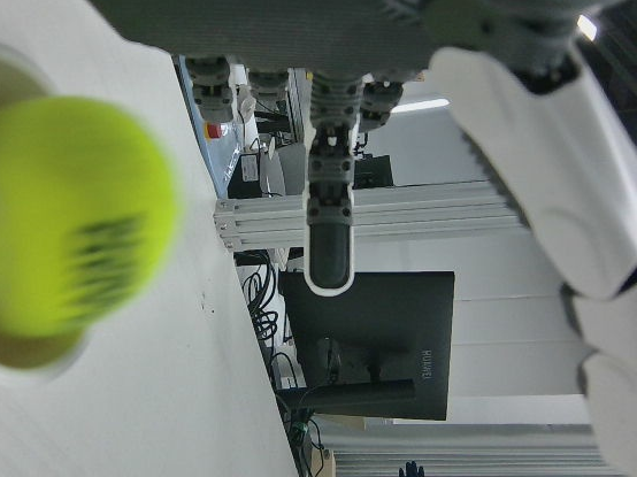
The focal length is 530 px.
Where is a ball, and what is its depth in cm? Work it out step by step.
Location: (51, 209)
Edges: (26, 101), (66, 332)
Apparent size = sqrt((66 - 26)^2 + (332 - 101)^2) = 234 px
Physical size ≈ 7.0 cm
Depth = focal length * physical size / apparent size = 530 * 7.0 / 234 = 15.9 cm
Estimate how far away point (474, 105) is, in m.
0.088
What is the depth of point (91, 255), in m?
0.152
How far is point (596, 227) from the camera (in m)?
0.098
